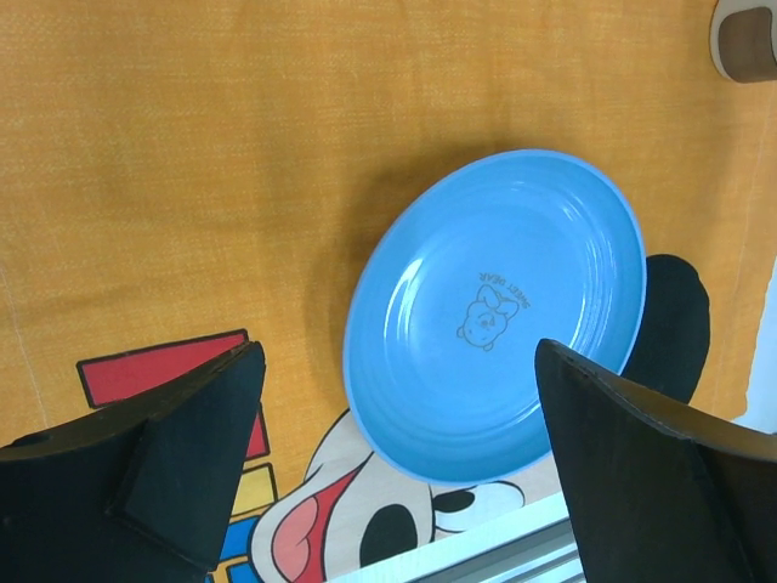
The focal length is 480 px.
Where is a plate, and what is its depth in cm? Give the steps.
Location: (497, 316)
Edges: (374, 448), (610, 180)
Apparent size = sqrt((610 - 374)^2 + (448 - 180)^2) = 357 px
Physical size ≈ 19.3 cm
Distance from the camera = focal length * physical size / apparent size = 480 * 19.3 / 357 = 25.9 cm
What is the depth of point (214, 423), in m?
0.111
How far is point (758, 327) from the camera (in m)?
0.412
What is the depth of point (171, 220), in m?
0.207
